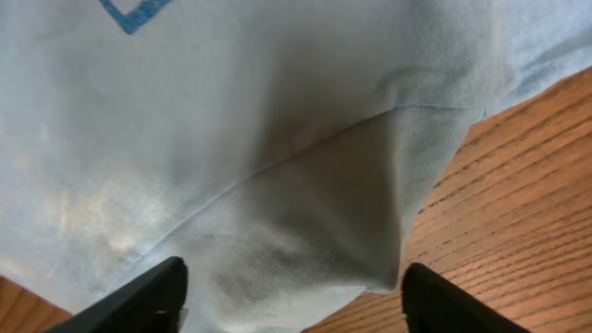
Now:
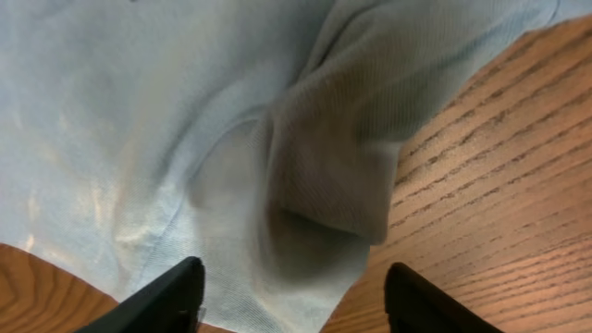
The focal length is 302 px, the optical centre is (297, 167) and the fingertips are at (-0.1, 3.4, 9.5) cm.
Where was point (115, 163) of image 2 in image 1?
[89, 176]
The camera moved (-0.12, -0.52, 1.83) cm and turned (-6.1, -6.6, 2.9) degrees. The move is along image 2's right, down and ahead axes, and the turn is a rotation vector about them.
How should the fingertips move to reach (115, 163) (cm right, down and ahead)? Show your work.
Same point in image 1: (89, 176)
Lens distortion: small
Corrected for the turn = (89, 176) rotated by (6.1, 6.6, -2.9) degrees = (136, 153)
Disparity in x = 136 - 115 = 21 px
Pixels from centre = 136 - 297 = -161 px
Depth = (focal length × move right - pixels from centre × move ahead) / disparity = (302 × (-0.12) - (-161) × 1.83) / 21 = (-36.24 - (-294.63)) / 21 = 258.39 / 21 = 12.3 cm
Right of the camera = (x - centre x) × depth / focal length = (115 - 297) × 12.3 / 302 = -7.4 cm
Down from the camera = (y - centre y) × depth / focal length = (163 - 167) × 12.3 / 302 = -0.2 cm
From the fingertips = (right, down, depth) - fingertips = (-7.4, -0.2, 12.3) - (-0.1, 3.4, 9.5) = (-7.3, -3.6, 2.8) cm
Would the fingertips close on that exact spot? no
